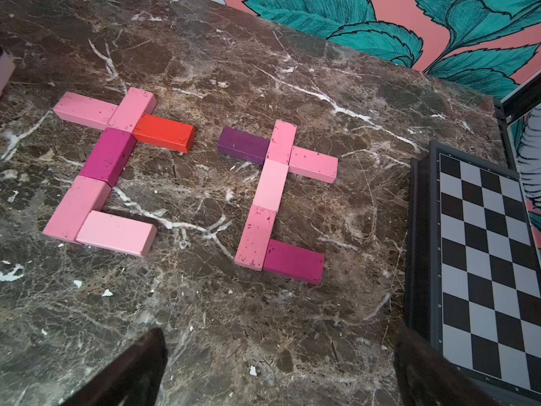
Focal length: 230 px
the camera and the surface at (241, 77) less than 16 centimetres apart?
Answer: No
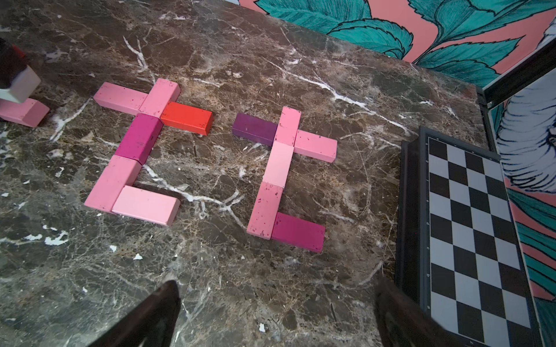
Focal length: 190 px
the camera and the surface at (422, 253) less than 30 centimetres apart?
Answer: Yes
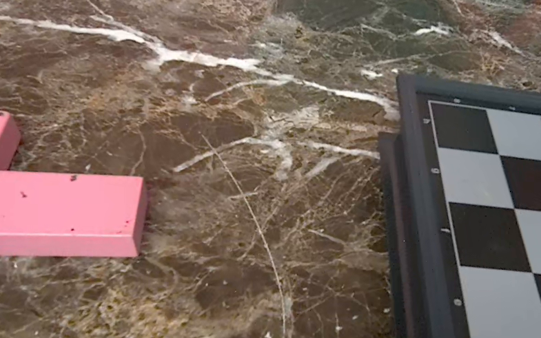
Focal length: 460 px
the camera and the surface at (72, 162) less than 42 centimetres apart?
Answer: Yes
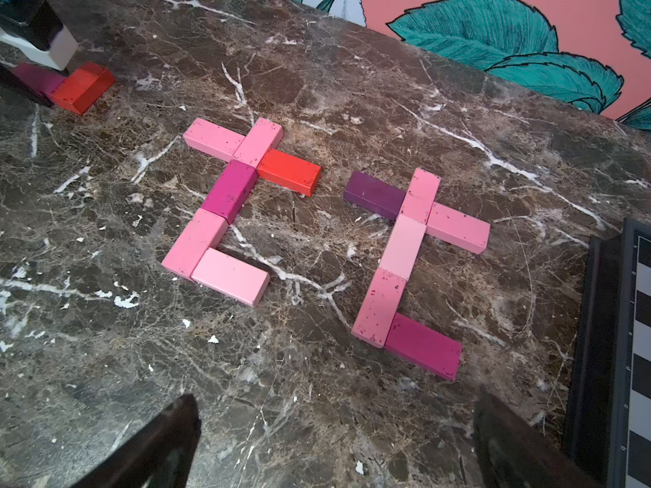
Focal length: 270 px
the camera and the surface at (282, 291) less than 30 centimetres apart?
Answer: Yes
